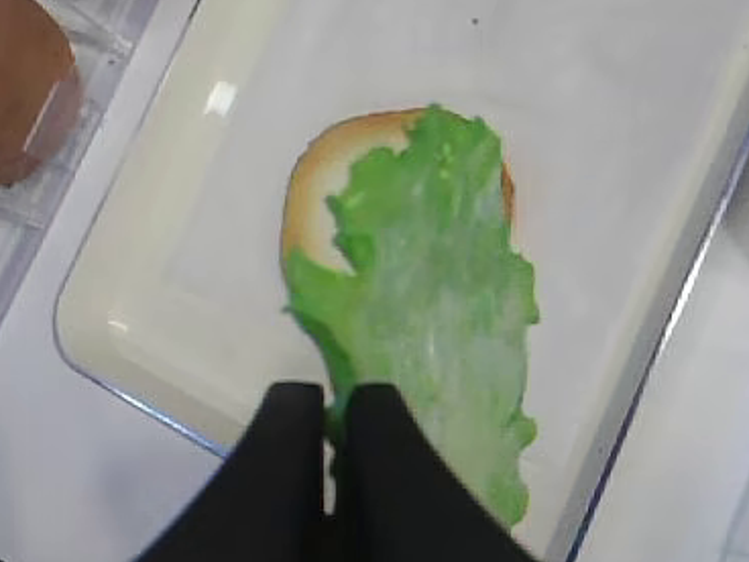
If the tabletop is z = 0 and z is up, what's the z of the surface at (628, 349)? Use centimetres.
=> About 0.0 cm.
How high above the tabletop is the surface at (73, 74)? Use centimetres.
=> About 1.8 cm.
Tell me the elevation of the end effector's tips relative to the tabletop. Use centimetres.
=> About 24.2 cm.
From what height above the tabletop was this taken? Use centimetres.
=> About 35.2 cm.
